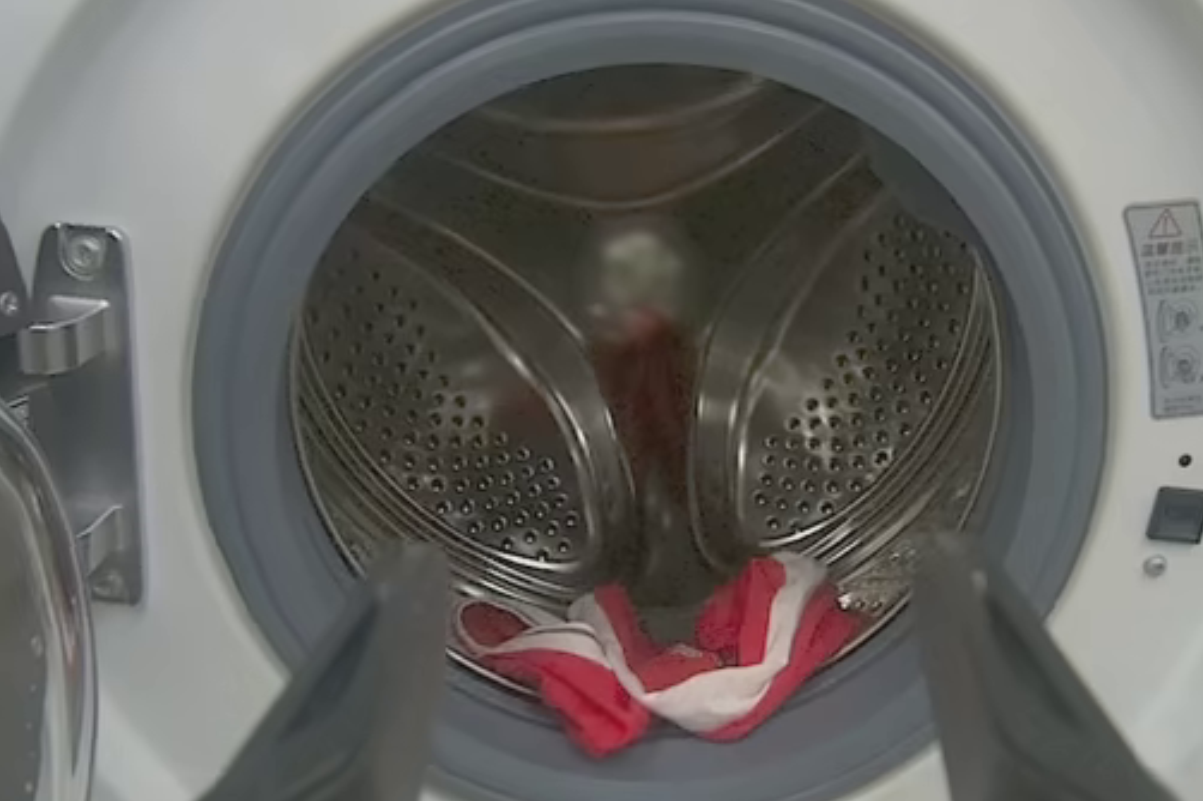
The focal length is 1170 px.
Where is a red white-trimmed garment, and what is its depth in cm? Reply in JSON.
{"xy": [777, 624], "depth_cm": 54.9}
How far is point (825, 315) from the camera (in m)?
0.783
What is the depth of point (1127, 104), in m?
0.401
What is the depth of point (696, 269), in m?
0.784
